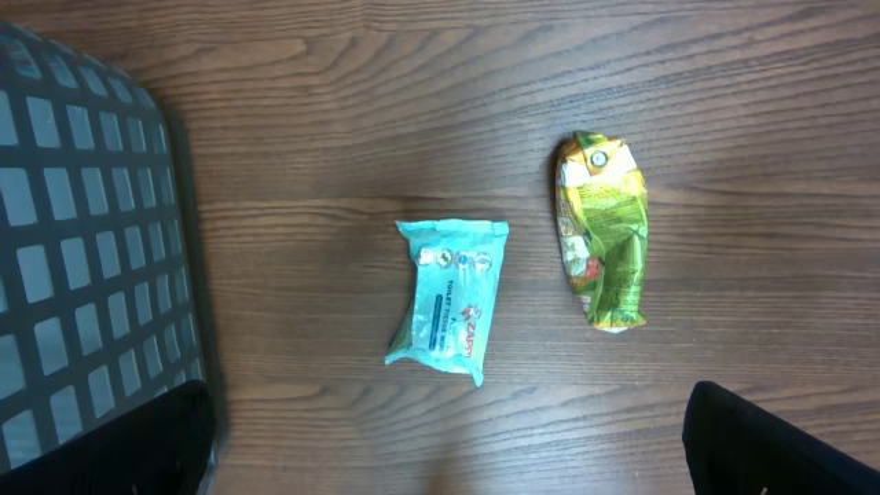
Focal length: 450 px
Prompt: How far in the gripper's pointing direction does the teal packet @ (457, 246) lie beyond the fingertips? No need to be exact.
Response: 23 cm more.

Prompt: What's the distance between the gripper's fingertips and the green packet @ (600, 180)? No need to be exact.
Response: About 23 cm.

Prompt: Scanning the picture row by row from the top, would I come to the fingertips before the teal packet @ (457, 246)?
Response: No.

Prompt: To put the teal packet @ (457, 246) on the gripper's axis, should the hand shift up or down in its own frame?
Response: Shift down.

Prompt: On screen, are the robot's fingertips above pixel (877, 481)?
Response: Yes.

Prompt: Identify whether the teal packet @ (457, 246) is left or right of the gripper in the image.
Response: right

